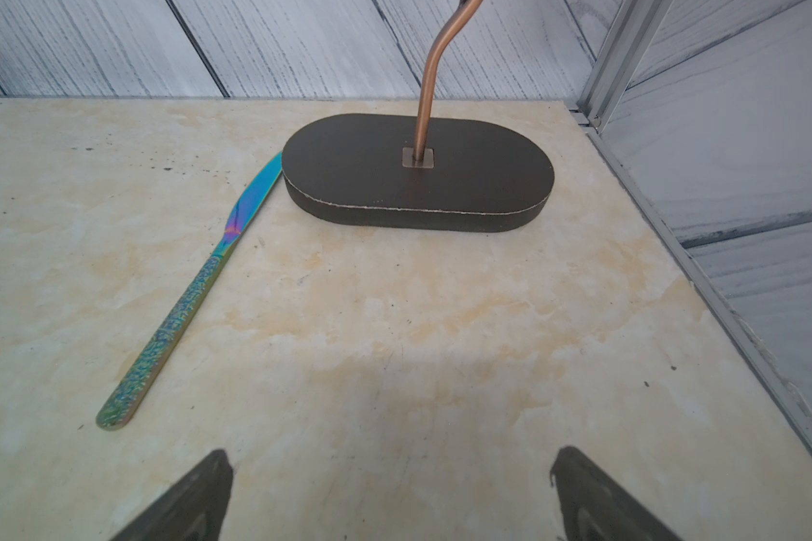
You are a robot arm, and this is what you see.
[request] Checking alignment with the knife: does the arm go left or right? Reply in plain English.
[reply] From what I can see, left.
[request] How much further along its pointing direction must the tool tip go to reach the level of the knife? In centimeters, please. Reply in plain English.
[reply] Roughly 9.0 centimeters ahead of the tips.
